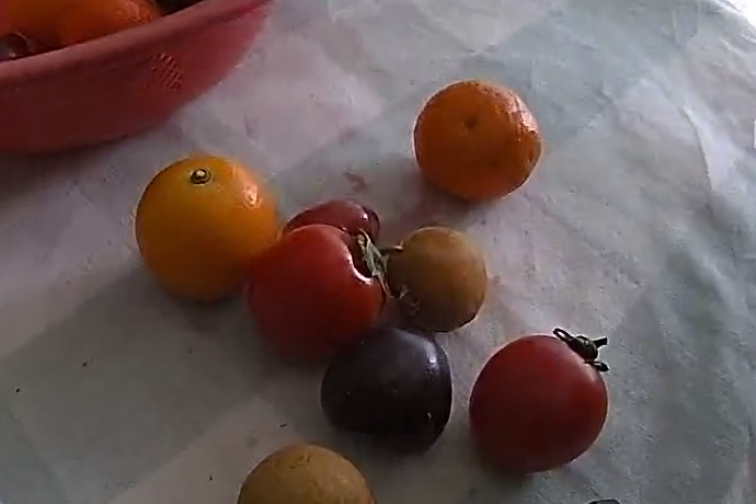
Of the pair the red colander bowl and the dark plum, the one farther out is the red colander bowl.
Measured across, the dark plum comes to 2.9 cm.
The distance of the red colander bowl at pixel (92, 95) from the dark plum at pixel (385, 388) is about 11.4 cm.
